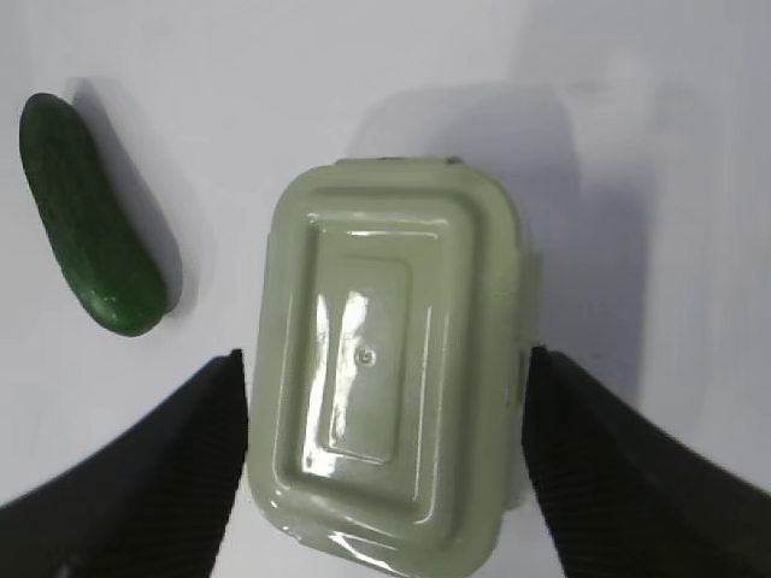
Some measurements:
**How far should the hand move laterally to line up with the cucumber (cm)?**
Left by 14.8 centimetres.

**would 40 centimetres of forward travel leave the gripper short of the cucumber**
No.

**Is the separation between the lunch box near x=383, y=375 and the tool tip below 10 centimetres?**
Yes.

